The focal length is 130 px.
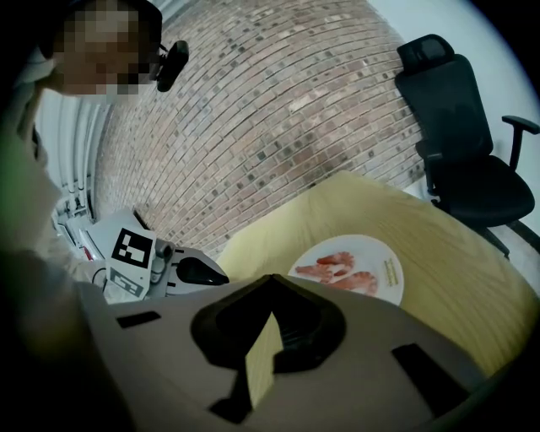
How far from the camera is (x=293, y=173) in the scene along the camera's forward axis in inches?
27.00

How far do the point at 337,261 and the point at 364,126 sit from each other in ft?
2.479

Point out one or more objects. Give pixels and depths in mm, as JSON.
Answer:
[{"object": "brick wall", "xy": [278, 102], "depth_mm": 534}]

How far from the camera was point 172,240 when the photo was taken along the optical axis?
1.059m

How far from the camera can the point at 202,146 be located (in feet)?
2.188

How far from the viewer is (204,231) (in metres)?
0.942

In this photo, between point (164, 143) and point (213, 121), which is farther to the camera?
point (164, 143)

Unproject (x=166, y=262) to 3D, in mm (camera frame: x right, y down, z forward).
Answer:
(-172, 84, 166)

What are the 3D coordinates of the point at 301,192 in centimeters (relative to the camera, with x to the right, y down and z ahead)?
(17.6, -11.0, 72.6)

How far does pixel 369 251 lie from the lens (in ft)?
0.461

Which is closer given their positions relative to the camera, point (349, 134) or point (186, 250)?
point (186, 250)

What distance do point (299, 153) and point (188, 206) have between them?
85.3 cm

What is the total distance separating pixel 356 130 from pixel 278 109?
431mm

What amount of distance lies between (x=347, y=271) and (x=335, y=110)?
0.740 m

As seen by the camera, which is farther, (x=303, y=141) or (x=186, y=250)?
(x=303, y=141)

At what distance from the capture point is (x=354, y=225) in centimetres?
20.4

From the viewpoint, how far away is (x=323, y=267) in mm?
170

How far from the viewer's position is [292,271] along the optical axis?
197 millimetres
